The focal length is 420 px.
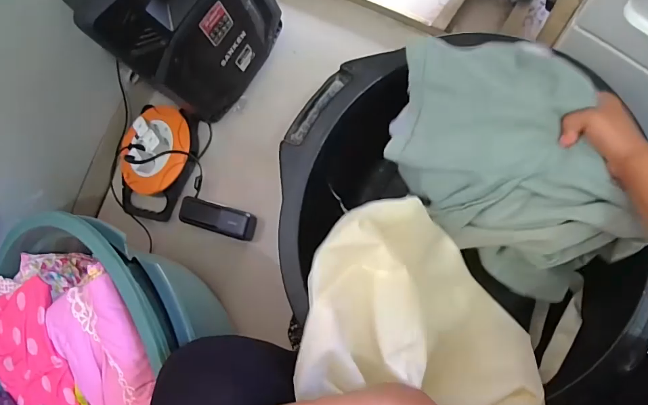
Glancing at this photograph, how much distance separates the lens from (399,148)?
45.3 centimetres

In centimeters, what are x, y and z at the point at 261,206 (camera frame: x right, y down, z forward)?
(-12.5, 0.6, 82.4)

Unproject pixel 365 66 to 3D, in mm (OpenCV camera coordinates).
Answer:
(51, -192, 568)

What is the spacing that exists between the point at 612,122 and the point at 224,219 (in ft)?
2.153

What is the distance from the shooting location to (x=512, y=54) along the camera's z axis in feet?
1.321

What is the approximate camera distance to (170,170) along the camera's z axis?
81.0 cm

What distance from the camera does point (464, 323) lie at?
18.38 inches

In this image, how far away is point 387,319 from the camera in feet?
1.205

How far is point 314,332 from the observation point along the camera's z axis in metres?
0.362

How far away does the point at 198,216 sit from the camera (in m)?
0.800

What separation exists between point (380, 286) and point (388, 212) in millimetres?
67

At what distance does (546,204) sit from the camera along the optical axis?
39.0 centimetres

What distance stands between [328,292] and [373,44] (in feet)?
1.964

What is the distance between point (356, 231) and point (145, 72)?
0.486 m

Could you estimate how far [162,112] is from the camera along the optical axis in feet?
2.719

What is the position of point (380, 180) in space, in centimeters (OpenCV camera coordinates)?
(10.6, -4.2, 78.6)
